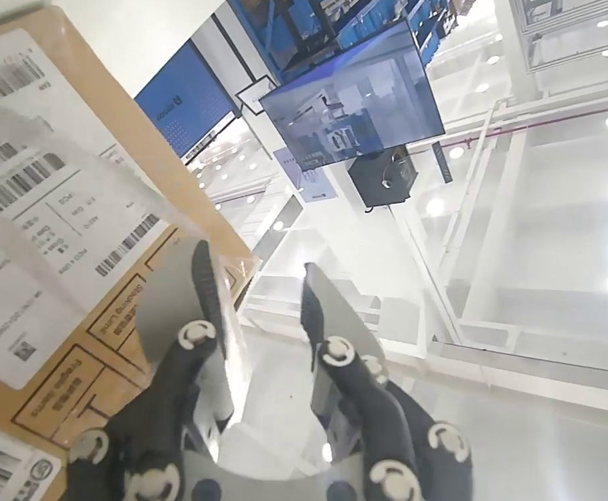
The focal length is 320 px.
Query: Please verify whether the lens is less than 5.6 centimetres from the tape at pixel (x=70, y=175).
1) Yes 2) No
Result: 2) No
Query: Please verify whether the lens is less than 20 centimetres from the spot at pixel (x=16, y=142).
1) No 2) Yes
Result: 2) Yes
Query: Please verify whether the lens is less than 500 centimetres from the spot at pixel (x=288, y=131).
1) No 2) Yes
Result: 2) Yes
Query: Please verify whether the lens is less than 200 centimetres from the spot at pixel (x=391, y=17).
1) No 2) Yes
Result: 1) No
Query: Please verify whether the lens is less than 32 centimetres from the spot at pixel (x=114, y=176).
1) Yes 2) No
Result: 1) Yes
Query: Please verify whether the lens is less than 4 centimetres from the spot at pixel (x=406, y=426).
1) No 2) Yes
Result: 1) No
